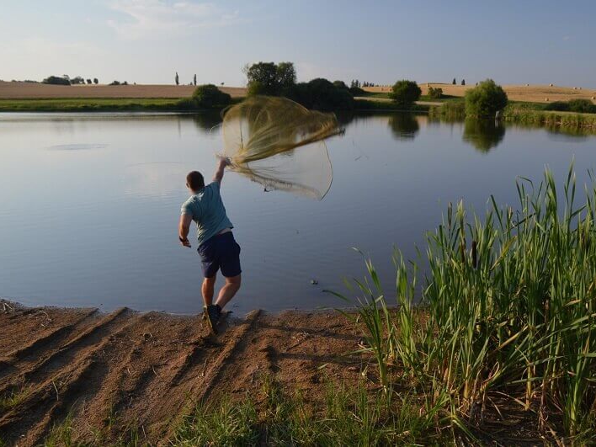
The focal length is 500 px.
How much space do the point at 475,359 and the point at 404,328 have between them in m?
0.59

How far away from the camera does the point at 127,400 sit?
425 cm

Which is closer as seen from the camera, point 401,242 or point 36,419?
point 36,419

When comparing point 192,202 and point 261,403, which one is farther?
point 192,202

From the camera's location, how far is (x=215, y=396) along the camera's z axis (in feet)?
13.8

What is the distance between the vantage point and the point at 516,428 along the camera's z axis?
11.7 feet

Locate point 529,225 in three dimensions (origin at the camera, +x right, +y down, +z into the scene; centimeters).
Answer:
(194, 1, 419)

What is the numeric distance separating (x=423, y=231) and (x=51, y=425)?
27.6ft

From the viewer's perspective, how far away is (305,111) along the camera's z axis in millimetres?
6547

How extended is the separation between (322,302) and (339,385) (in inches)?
115

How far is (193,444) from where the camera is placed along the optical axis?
3.42 m

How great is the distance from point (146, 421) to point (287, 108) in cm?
424

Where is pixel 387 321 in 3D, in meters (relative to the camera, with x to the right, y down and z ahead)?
(0.75, 0.82, 4.17)

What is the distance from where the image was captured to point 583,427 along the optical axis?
133 inches

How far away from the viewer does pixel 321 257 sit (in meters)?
9.19

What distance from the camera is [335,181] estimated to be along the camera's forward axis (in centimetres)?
1709

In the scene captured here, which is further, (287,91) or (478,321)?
(287,91)

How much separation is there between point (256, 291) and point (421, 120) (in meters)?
50.7

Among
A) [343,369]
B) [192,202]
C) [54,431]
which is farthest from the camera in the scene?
[192,202]

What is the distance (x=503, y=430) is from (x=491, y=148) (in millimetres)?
25756

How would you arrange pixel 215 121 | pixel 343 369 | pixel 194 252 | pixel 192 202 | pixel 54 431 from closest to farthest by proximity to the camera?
pixel 54 431 → pixel 343 369 → pixel 192 202 → pixel 194 252 → pixel 215 121

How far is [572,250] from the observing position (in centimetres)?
384

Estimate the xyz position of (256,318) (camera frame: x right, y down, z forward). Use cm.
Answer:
(-52, 118, 621)
